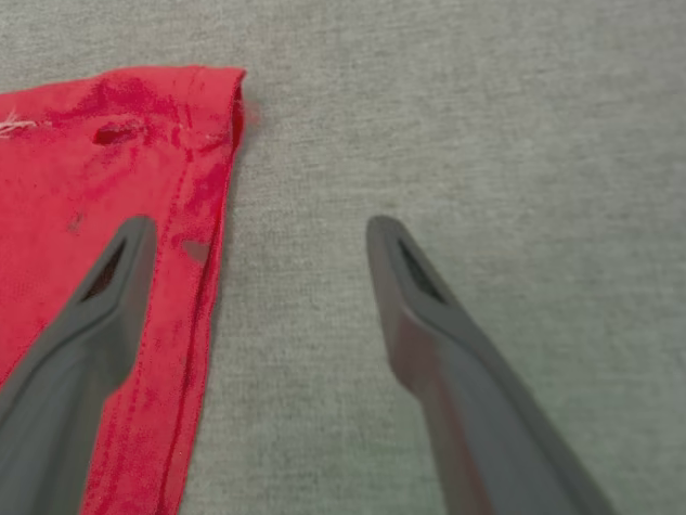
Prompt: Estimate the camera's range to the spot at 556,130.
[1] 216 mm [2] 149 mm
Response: [2]

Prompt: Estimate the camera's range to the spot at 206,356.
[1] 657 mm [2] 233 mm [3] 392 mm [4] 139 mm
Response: [4]

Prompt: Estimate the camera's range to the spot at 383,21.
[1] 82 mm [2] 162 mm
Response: [2]

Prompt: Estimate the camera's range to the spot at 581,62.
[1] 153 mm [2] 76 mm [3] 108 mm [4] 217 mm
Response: [1]

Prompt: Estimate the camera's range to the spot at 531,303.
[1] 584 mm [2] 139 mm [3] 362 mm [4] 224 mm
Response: [2]

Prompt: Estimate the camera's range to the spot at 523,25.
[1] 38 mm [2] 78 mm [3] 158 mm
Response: [3]

